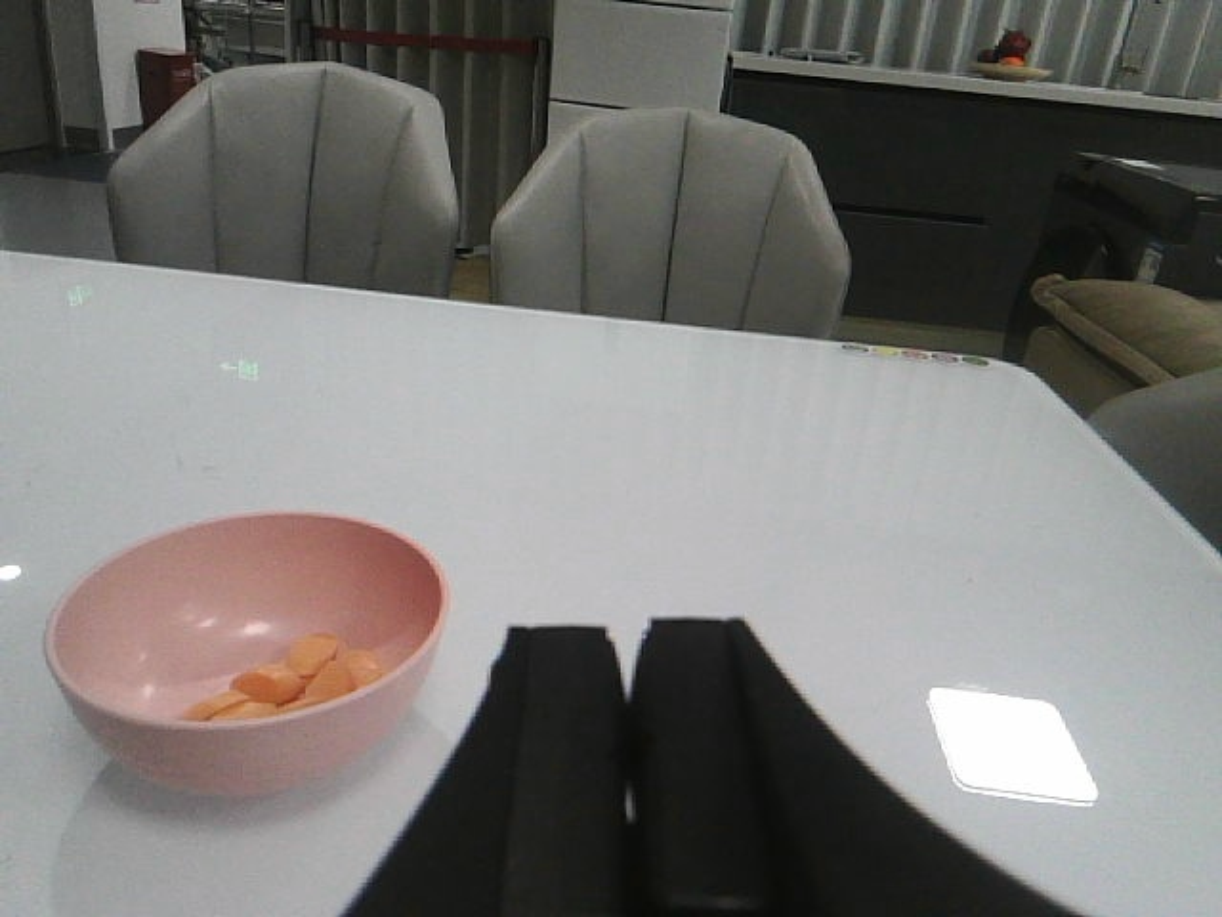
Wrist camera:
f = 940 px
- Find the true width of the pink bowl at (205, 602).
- 0.123 m.
